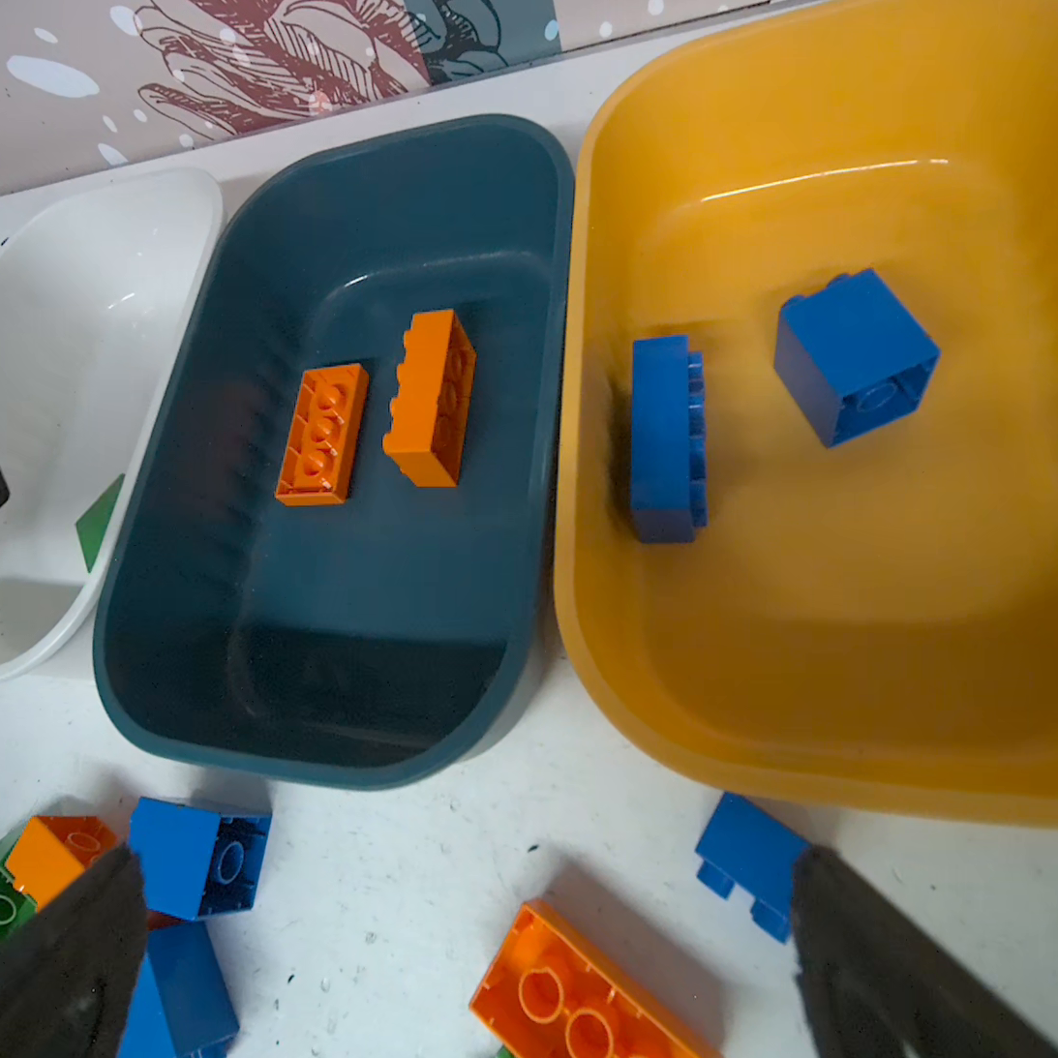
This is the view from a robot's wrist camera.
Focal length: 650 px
Does nudging the orange brick @ [423, 441] on its right side, as the camera sees it, move it farther or closer, relative to the small blue lego @ [668, 369]?

Farther.

Sweeping a sheet leftward across the whole view, which ends up covered first: the small blue lego @ [668, 369] or the orange brick @ [423, 441]?

The small blue lego.

